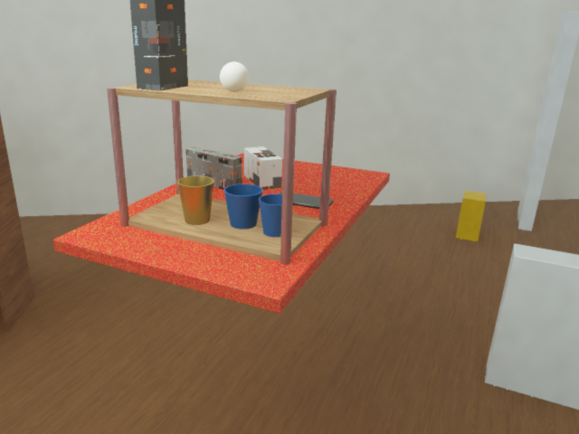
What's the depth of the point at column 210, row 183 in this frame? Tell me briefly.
Depth: 105 centimeters.
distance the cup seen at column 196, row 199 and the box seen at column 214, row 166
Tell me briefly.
They're about 32 centimeters apart.
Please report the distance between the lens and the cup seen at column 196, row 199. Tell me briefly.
Its depth is about 104 centimeters.
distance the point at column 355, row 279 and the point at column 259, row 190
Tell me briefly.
Estimated: 189 centimeters.
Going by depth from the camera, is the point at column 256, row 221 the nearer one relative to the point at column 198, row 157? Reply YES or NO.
YES.
